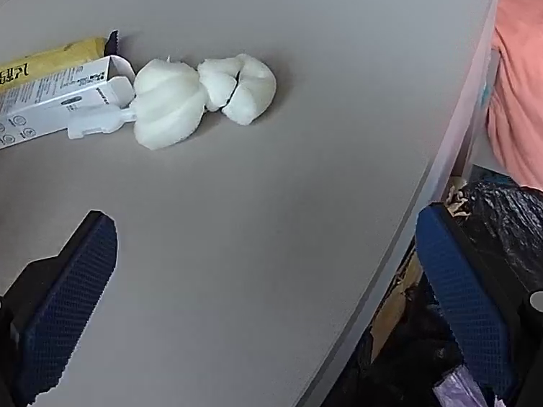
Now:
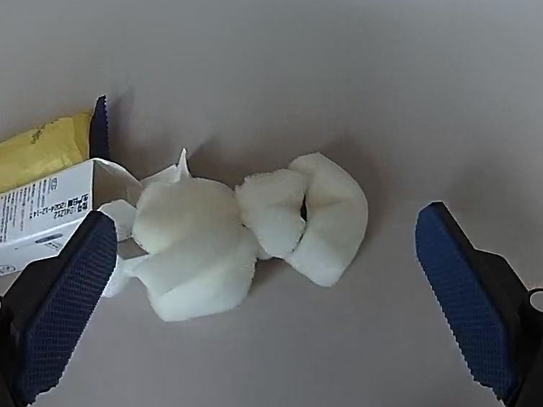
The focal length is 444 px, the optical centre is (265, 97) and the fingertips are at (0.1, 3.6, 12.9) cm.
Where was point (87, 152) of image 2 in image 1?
[104, 55]
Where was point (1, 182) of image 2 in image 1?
[37, 73]
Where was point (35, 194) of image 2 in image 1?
[65, 75]
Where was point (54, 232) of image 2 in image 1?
[76, 94]
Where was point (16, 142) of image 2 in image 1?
[51, 52]
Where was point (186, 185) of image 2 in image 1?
[169, 60]
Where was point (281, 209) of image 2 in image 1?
[223, 74]
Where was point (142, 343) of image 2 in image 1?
[125, 164]
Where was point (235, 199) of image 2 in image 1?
[196, 71]
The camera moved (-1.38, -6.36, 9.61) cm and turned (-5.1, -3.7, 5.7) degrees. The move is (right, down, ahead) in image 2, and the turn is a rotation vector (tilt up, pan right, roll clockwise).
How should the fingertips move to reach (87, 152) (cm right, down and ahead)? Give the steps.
Same point in image 1: (104, 55)
Lens distortion: noticeable, but triangulation still works here
With the camera's turn undone = (104, 55) rotated by (5.1, 3.7, -5.7) degrees = (129, 31)
Shift in y = 31 - 152 = -121 px
Pixels from centre = 31 - 97 = -66 px
Depth = (focal length * move down - pixels from centre * move ahead) / shift = (444 * (-6.36) - (-66) * 9.61) / (-121) = (-2823.84 - (-634.26)) / (-121) = -2189.58 / (-121) = 18.1 cm
Right of the camera ≈ -7.8 cm
Down from the camera ≈ 2.4 cm
Offset = (right, down, depth) - fingertips = (-7.8, 2.4, 18.1) - (0.1, 3.6, 12.9) = (-7.9, -1.2, 5.2) cm
Is that point where the fingertips would close? no
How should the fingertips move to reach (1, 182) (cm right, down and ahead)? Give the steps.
Same point in image 1: (37, 73)
Lens distortion: too large to triangulate
Depth ≈ 17.3 cm
Right of the camera ≈ -12.0 cm
Down from the camera ≈ 3.8 cm
Offset = (right, down, depth) - fingertips = (-12.0, 3.8, 17.3) - (0.1, 3.6, 12.9) = (-12.1, 0.2, 4.4) cm
Is that point where the fingertips would close? no
